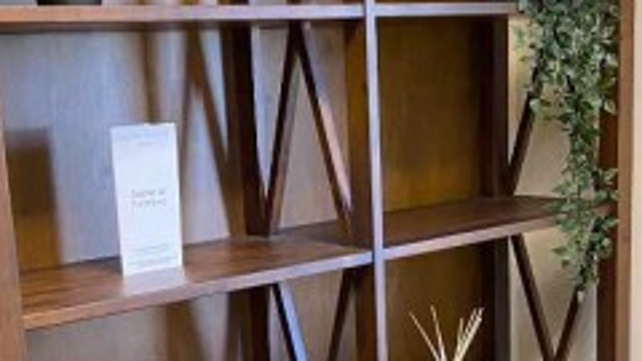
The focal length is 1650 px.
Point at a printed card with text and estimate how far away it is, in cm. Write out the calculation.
Position in the image: (148, 196)
Edge pixels: (143, 127), (151, 268)
Size in the image = sqrt((151 - 143)**2 + (268 - 127)**2) = 141 px
Physical size ~ 20.1 cm
Distance = focal length * physical size / size in the image = 1650 * 20.1 / 141 = 235.2 cm
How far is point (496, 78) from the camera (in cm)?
300.6
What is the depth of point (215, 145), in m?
2.62
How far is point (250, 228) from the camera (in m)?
2.67
